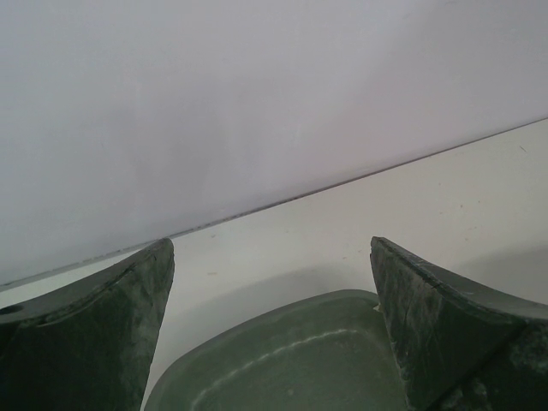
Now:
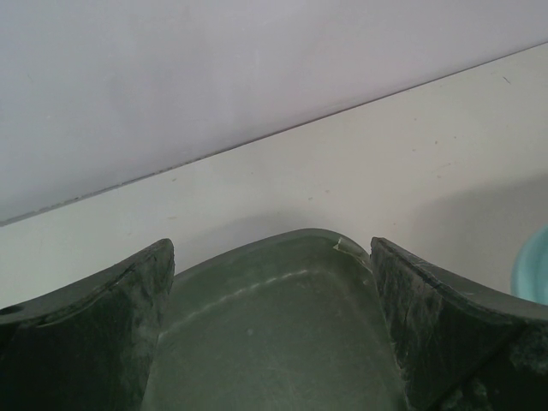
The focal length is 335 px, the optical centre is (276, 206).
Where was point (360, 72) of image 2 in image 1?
[387, 141]
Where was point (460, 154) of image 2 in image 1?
[485, 218]
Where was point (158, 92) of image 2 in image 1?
[209, 159]
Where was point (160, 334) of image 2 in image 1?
[202, 391]
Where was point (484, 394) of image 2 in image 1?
on the gripper
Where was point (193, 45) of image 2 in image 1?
[245, 120]
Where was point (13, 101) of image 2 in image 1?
[85, 166]
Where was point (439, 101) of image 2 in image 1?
[461, 167]
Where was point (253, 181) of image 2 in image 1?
[289, 240]
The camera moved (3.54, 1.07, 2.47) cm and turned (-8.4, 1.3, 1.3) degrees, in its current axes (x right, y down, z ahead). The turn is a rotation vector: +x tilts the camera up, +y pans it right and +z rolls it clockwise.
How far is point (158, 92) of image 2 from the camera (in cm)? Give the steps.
Same point in image 1: (209, 159)
Lens distortion: small
Corrected for the turn = (209, 159) rotated by (8.4, -1.3, -1.3) degrees = (197, 109)
Shift in x = 197 − 158 = 39 px
Pixels from centre = 197 − 276 = -79 px
Depth = (focal length × move right − pixels from centre × move ahead) ÷ shift = (335 × 3.54 − (-79) × 2.47) ÷ 39 = (1185.9 − (-195.13)) ÷ 39 = 1381.03 ÷ 39 = 35.4 cm
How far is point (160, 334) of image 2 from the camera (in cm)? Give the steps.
Same point in image 1: (202, 391)
Lens distortion: small
Corrected for the turn = (202, 391) rotated by (8.4, -1.3, -1.3) degrees = (203, 334)
Shift in x = 203 − 160 = 43 px
Pixels from centre = 203 − 276 = -73 px
Depth = (focal length × move right − pixels from centre × move ahead) ÷ shift = (335 × 3.54 − (-73) × 2.47) ÷ 43 = (1185.9 − (-180.31)) ÷ 43 = 1366.21 ÷ 43 = 31.8 cm
